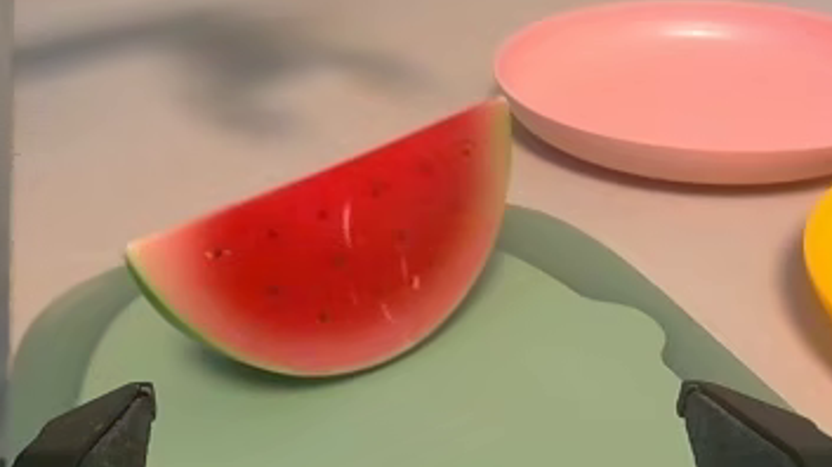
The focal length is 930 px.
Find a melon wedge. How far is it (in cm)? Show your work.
Position in the image: (324, 277)
Endpoints: (314, 178), (386, 360)
Span in pixels = √((386 - 314)² + (360 - 178)²) = 196 px
True span ≈ 5.7 cm
Distance from the camera = focal length × true span / span in pixels = 930 × 5.7 / 196 = 27.0 cm
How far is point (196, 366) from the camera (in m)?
0.283
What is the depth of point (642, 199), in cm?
35.3
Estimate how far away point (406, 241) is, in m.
0.273
